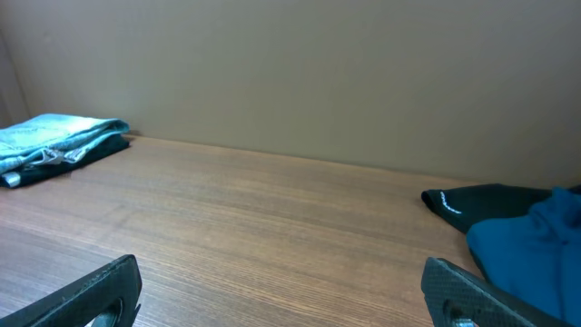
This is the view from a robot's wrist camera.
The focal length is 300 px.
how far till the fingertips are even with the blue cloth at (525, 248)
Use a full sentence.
Moving straight along its axis, the tool tip reaches the level of the blue cloth at (525, 248) after 21.8 cm.
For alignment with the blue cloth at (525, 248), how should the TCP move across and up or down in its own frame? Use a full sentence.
It's 29.6 cm to the right and 17.8 cm down in the gripper's frame.
